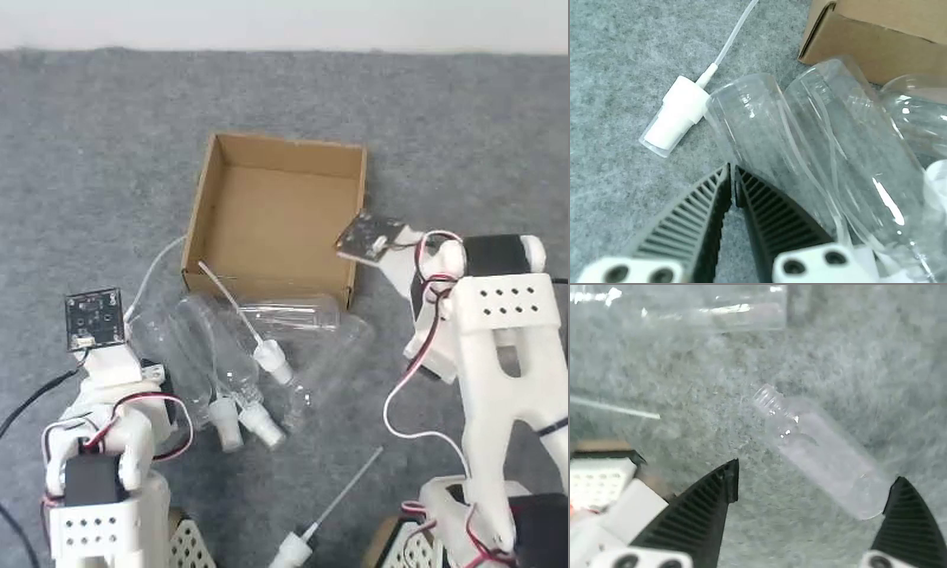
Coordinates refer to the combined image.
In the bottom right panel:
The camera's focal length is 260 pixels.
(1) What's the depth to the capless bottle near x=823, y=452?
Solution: Approximately 20.3 cm.
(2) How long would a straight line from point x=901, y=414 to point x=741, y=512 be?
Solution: Approximately 14.8 cm.
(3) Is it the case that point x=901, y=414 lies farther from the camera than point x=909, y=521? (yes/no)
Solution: Yes.
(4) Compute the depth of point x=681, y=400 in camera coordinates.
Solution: Approximately 18.7 cm.
